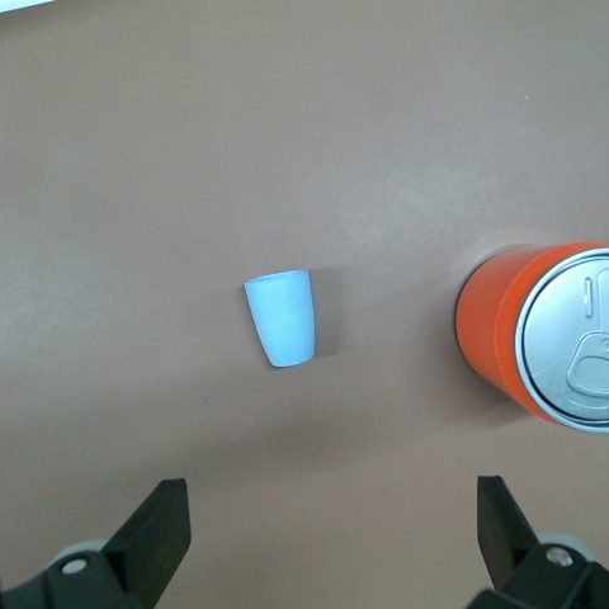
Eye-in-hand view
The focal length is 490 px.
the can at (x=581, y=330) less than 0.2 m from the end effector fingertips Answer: No.
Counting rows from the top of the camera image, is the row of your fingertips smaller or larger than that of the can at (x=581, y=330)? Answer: Larger.
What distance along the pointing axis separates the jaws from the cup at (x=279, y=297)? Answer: 0.400 m.
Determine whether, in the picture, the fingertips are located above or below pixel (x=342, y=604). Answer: Above.
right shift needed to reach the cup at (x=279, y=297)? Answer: No.
